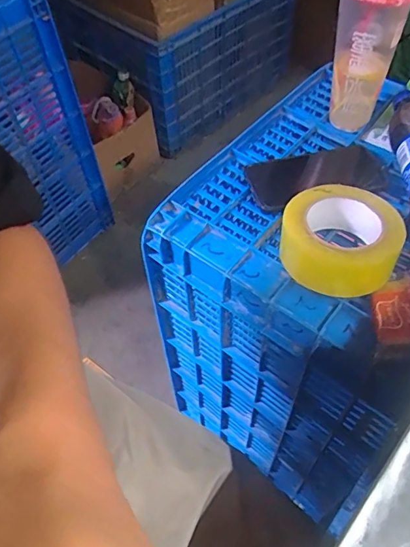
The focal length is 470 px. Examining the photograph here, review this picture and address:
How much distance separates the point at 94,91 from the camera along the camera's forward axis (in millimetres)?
1706

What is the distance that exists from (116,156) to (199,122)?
14.98 inches

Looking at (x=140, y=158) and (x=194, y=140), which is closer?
(x=140, y=158)

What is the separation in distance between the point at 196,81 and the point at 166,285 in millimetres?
1166

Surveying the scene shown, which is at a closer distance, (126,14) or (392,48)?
(392,48)

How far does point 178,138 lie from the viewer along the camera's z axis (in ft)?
5.50

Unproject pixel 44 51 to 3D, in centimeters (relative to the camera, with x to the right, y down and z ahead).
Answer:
(-32.7, -45.4, 101.0)

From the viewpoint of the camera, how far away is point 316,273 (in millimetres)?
477

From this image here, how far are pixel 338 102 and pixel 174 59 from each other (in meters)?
0.94

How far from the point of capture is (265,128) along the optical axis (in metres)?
0.68

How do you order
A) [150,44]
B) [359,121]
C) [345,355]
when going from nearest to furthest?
[345,355], [359,121], [150,44]

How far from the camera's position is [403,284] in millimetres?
481

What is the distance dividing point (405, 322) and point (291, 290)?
0.12 m

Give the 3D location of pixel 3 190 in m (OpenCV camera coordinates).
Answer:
(-0.133, -0.055, 0.328)

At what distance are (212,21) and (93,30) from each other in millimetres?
375

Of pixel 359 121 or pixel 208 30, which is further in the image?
pixel 208 30

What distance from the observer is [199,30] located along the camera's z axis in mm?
1467

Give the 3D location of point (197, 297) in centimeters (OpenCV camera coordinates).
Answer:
(-0.9, 3.0, 59.0)

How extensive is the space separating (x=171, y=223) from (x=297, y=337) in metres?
0.20

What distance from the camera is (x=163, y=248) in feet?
1.85

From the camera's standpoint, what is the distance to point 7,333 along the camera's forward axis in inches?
10.03

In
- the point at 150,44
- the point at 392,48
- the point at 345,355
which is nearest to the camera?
the point at 345,355

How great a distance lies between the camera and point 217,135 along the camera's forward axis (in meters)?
1.77
